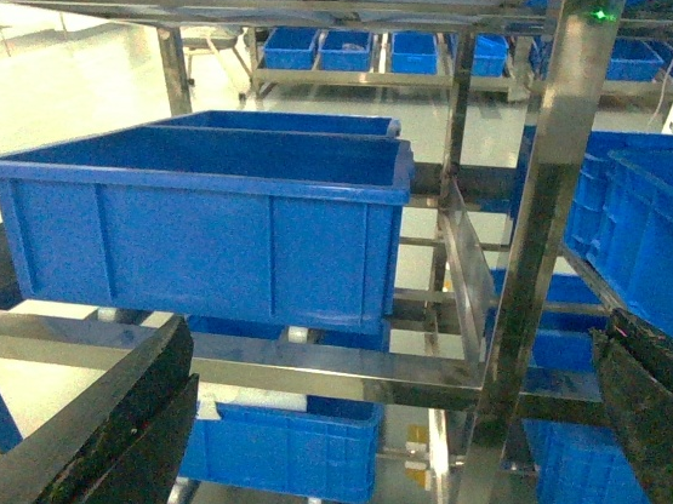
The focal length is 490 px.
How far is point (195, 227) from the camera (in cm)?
51.3
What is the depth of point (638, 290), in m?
0.586
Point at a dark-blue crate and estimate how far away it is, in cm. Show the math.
Pixel: (227, 224)
Edges: (1, 204), (398, 237)
Size in pixels = sqrt((398 - 1)^2 + (237 - 204)^2) = 398 px
Real size ≈ 43.8 cm
Depth = focal length * real size / size in pixels = 490 * 43.8 / 398 = 53.9 cm
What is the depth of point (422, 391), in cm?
48.3
